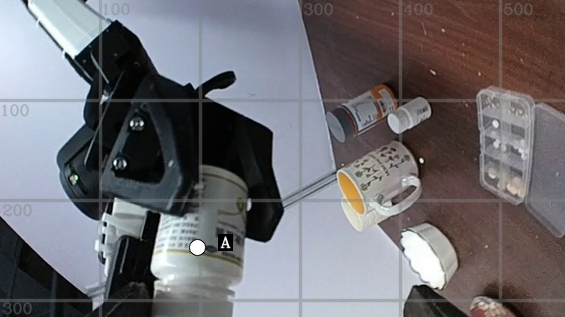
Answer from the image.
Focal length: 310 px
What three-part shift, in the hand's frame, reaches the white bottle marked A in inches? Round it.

left: 1 inch; up: 1 inch; forward: 0 inches

